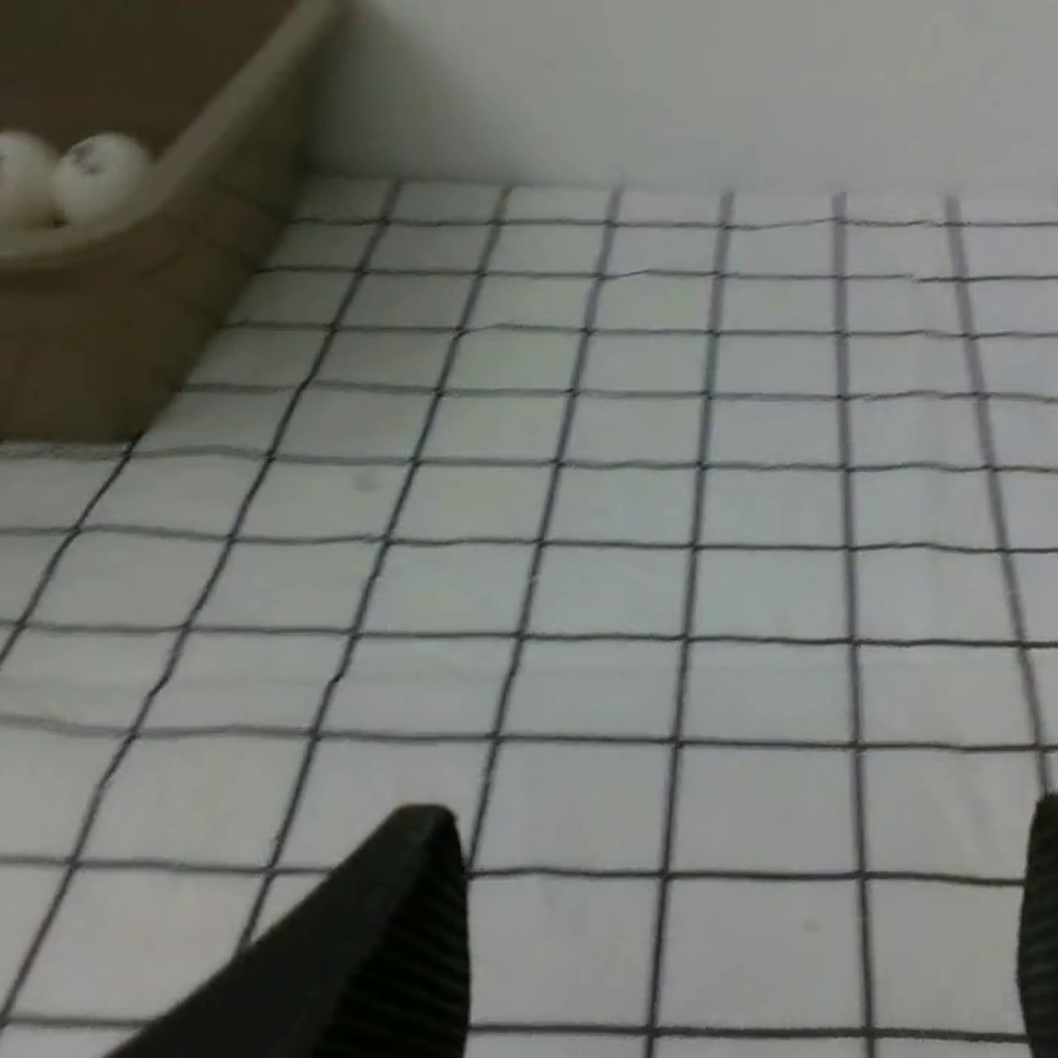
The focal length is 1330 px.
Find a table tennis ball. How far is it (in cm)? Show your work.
Position in the image: (102, 171)
Opposite edges: (60, 212), (132, 139)
Apparent size = √((132 − 60)² + (212 − 139)²) = 103 px
Real size ≈ 4.2 cm
Depth = focal length × real size ÷ apparent size = 1330 × 4.2 ÷ 103 = 54.2 cm
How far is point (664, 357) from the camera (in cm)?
56.0
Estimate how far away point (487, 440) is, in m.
0.512
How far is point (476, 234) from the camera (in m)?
0.627
